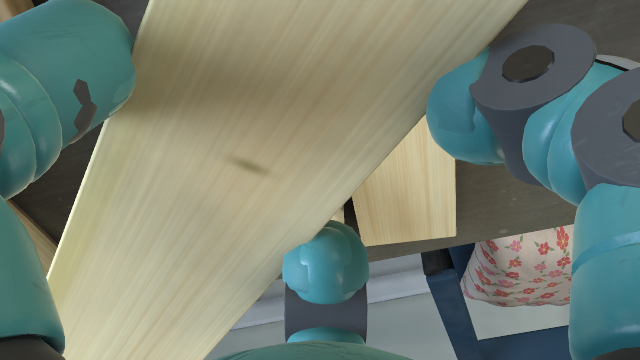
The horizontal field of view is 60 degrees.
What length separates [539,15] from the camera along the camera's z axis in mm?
241

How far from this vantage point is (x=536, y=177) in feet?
0.304

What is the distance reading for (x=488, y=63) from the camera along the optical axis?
0.325 feet

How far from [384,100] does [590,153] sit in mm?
42

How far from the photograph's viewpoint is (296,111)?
0.110m

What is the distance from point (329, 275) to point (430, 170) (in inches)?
6.33

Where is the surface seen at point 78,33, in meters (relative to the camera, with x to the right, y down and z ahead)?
(-0.040, -0.025, 0.092)

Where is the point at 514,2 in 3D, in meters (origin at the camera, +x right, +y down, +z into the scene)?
(0.033, -0.030, 0.092)

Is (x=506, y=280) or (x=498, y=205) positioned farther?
(x=506, y=280)

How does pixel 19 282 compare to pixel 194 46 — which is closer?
pixel 19 282

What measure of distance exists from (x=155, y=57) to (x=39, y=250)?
0.284 m

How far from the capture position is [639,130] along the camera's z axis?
2.86 inches

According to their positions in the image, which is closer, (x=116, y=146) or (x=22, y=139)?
(x=22, y=139)

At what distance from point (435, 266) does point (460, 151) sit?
2.810 feet

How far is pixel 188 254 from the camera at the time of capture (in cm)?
14.4

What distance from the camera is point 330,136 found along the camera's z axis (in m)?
0.114

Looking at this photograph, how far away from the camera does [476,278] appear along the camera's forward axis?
113.0 cm

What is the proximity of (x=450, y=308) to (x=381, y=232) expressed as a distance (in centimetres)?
74.4

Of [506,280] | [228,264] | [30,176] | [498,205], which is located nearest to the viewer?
[30,176]

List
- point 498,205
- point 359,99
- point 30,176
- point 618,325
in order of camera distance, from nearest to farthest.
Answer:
point 618,325
point 30,176
point 359,99
point 498,205

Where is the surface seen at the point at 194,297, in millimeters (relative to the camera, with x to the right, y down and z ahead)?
(-36, 34, 159)

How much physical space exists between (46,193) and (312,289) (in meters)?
0.245

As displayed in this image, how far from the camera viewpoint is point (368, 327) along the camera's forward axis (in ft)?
6.338
